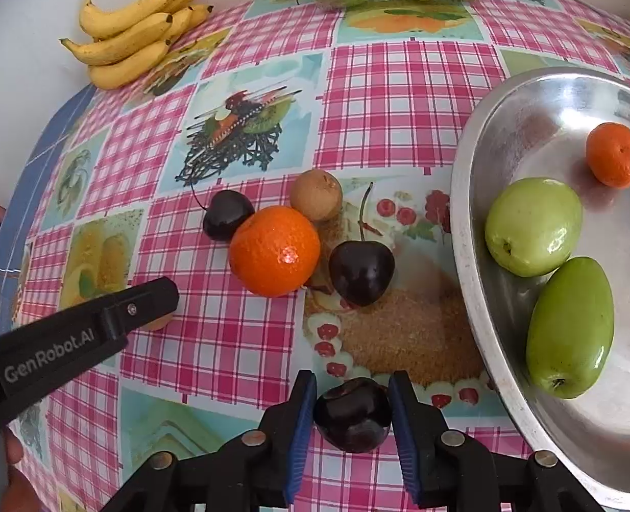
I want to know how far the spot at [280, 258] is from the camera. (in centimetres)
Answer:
12.4
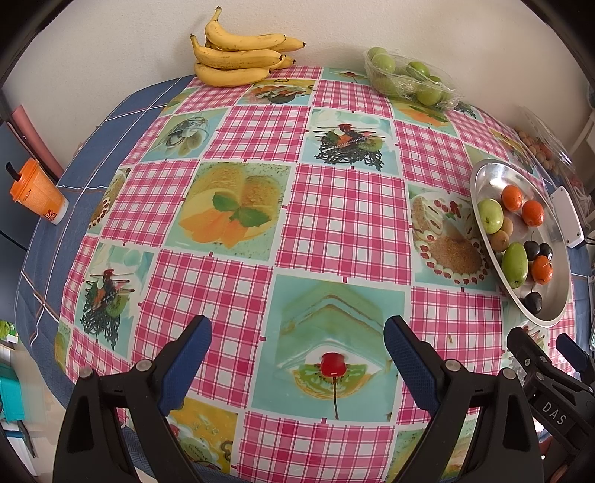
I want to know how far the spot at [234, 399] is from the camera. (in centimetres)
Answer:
15.3
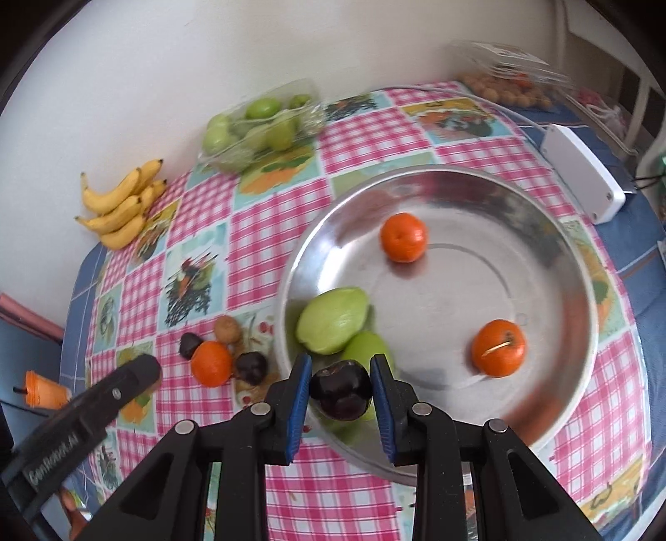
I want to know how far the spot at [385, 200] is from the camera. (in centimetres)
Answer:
20.6
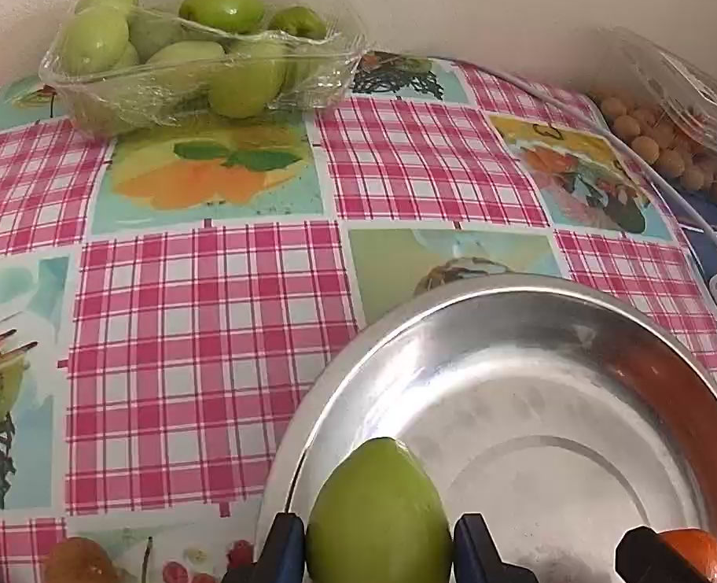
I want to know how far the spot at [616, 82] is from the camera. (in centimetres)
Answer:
39.8
